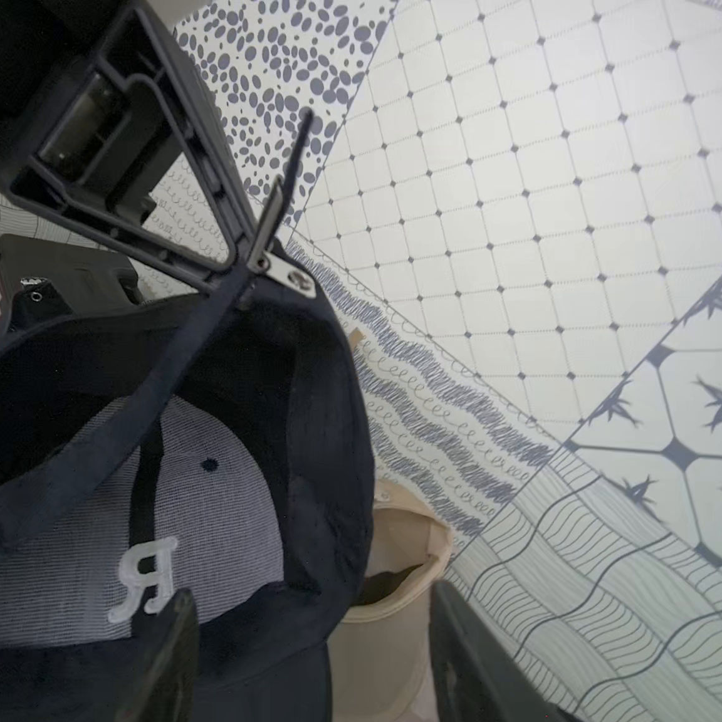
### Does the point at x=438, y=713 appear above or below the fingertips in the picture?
In the picture, the point at x=438, y=713 is below the fingertips.

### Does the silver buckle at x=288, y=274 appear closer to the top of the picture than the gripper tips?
Yes.

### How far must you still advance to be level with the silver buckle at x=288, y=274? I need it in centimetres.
5.5 centimetres or so.

